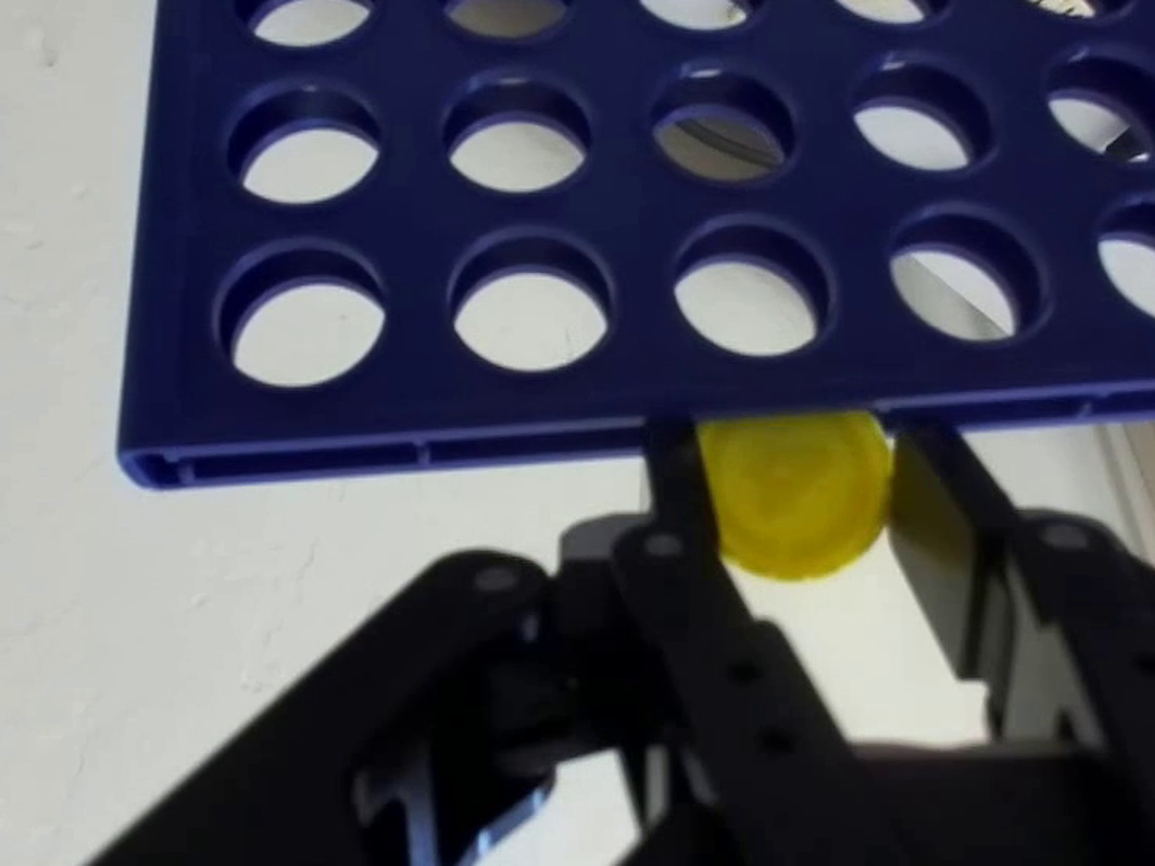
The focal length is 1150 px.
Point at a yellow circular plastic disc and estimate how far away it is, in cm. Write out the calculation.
Location: (794, 501)
Edges: (793, 416), (802, 580)
Size in the image = √((802 − 793)² + (580 − 416)²) = 164 px
Actual size ≈ 2.3 cm
Distance = focal length × actual size ÷ size in the image = 1150 × 2.3 ÷ 164 = 16.1 cm
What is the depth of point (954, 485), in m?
0.142
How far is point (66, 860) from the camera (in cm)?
23.5
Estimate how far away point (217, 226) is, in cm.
17.3
